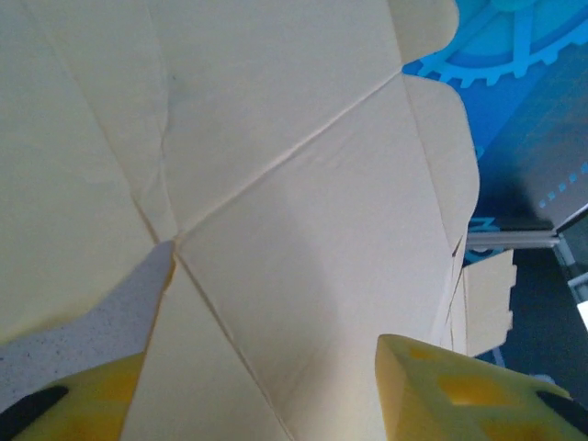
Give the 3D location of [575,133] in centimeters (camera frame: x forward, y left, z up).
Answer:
(61.6, -49.0, 15.0)

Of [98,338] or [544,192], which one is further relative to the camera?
[544,192]

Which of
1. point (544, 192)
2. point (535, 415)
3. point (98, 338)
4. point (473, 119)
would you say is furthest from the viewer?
point (544, 192)

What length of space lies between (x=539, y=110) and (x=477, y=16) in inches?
9.53

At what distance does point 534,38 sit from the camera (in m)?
0.433

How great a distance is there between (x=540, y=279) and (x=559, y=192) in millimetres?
270

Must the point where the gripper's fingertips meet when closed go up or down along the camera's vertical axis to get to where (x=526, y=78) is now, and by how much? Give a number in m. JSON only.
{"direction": "up", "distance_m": 0.232}

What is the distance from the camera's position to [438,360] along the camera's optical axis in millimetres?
73

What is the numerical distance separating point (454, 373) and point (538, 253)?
1.116 metres

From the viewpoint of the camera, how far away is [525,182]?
0.754m

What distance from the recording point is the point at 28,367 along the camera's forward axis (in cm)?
29.9

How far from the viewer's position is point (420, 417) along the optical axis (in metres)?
0.062

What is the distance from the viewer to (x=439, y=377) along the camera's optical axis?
68 millimetres

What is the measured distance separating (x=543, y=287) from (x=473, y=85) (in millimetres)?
699

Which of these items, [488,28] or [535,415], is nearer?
[535,415]

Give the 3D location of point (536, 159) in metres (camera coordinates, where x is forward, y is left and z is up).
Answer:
(0.679, -0.464, 0.116)

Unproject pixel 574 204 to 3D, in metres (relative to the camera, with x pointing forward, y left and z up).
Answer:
(0.861, -0.684, 0.038)

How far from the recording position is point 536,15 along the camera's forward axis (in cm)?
40.5

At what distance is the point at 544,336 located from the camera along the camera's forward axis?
868mm

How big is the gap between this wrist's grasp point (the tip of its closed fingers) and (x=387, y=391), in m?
0.024

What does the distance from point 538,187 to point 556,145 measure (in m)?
0.160

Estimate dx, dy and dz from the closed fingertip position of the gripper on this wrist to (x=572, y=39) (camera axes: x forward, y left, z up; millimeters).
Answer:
(349, -346, 258)

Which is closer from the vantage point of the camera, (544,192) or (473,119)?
(473,119)

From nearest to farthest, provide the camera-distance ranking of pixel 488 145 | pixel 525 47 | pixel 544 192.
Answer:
pixel 525 47
pixel 488 145
pixel 544 192

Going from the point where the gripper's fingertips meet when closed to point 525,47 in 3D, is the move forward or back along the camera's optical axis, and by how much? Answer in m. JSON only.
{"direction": "forward", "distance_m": 0.352}

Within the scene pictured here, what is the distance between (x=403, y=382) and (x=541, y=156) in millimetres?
764

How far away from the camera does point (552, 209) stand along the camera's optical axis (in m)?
0.875
